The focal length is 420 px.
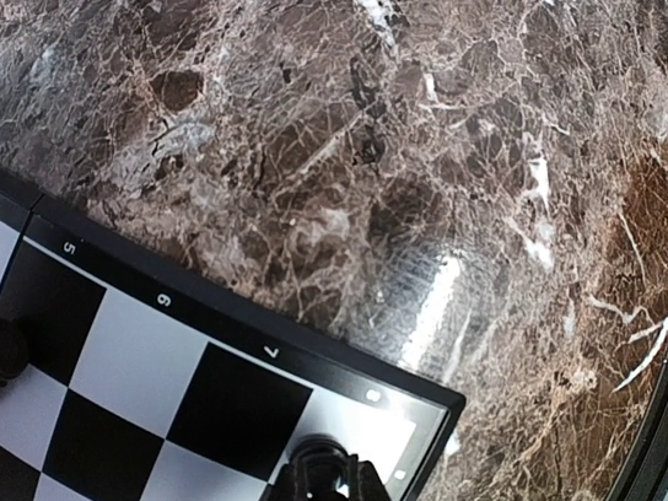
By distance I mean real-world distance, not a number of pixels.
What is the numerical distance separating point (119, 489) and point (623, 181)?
8.89 inches

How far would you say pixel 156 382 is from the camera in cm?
10.4

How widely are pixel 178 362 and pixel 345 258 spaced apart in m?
0.060

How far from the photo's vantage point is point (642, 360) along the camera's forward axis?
0.509ft

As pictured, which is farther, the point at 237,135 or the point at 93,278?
the point at 237,135

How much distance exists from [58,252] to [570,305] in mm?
178

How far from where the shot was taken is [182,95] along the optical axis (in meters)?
0.126

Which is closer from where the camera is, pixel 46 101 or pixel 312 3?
pixel 46 101

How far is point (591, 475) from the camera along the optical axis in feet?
0.481

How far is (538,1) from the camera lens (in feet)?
0.517

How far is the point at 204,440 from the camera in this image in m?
0.105

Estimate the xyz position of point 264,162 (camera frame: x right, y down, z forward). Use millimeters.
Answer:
(-22, -28, 130)

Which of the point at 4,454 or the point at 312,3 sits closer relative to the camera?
the point at 4,454

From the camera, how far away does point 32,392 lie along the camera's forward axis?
0.313 ft

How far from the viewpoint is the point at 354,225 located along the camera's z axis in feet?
0.438

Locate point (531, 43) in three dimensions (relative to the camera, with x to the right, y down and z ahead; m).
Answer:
(0.086, -0.089, 0.154)

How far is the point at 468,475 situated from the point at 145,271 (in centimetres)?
13.1

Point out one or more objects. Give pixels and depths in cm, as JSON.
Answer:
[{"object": "pale corner square", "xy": [376, 436], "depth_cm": 11.4}]
